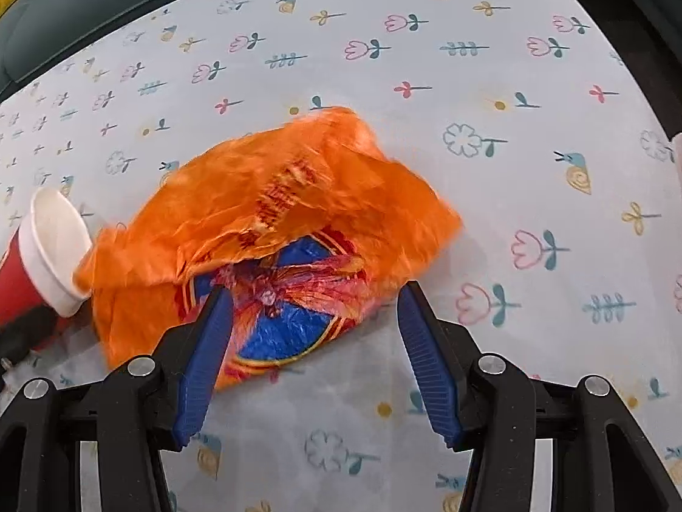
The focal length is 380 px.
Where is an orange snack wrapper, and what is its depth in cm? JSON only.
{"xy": [297, 217], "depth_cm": 13.2}
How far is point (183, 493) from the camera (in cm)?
11.8
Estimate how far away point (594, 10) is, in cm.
65.9
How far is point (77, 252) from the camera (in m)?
0.171
